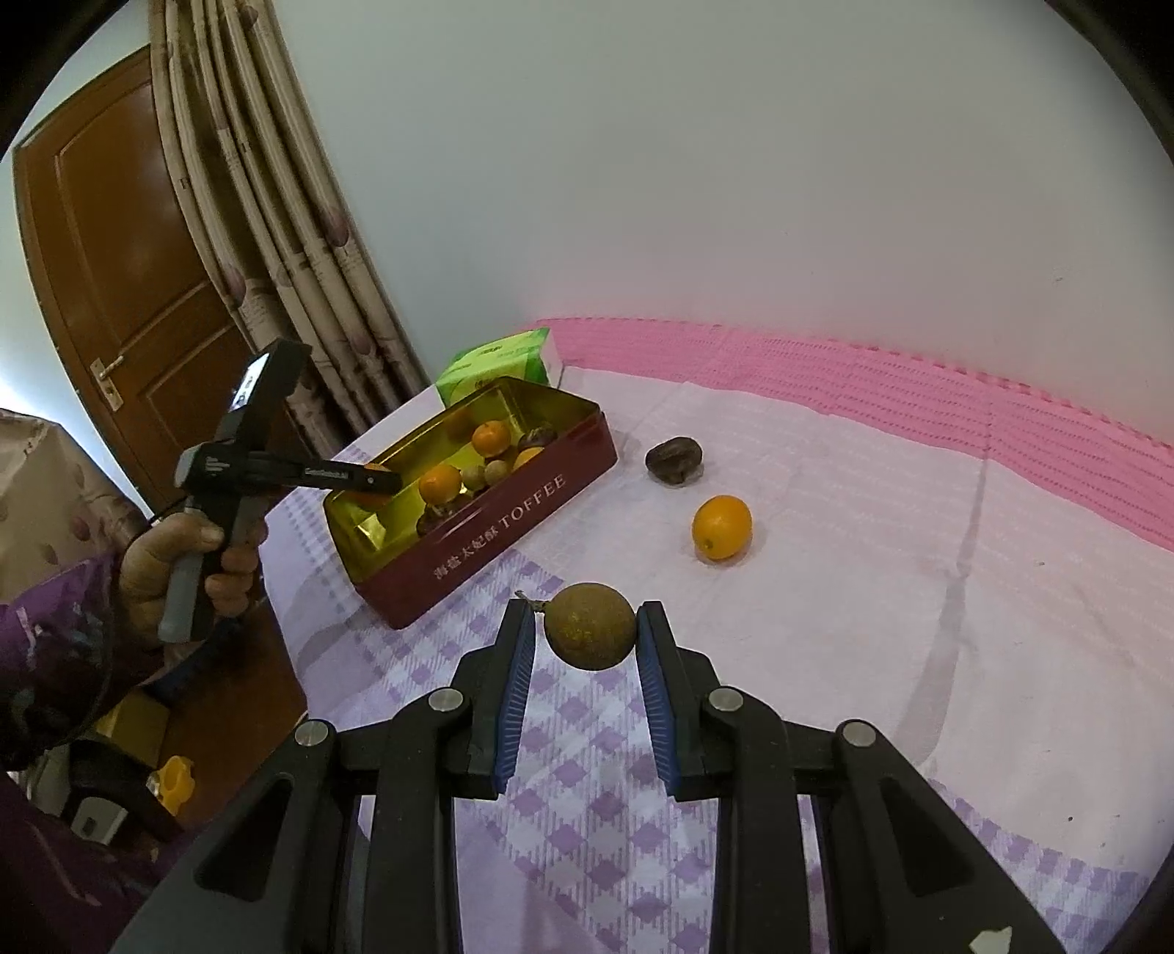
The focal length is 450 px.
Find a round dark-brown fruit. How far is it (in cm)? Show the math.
Position in the image: (670, 461)
Endpoints: (655, 476), (695, 440)
Span in the image = sqrt((695 - 655)**2 + (476 - 440)**2) = 54 px
Real span ~ 3.9 cm
Distance = focal length * real span / span in the image = 450 * 3.9 / 54 = 32.5 cm
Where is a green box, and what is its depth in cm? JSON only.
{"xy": [527, 356], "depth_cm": 46.8}
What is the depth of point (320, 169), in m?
0.864
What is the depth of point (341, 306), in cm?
108.6
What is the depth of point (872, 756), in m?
0.056
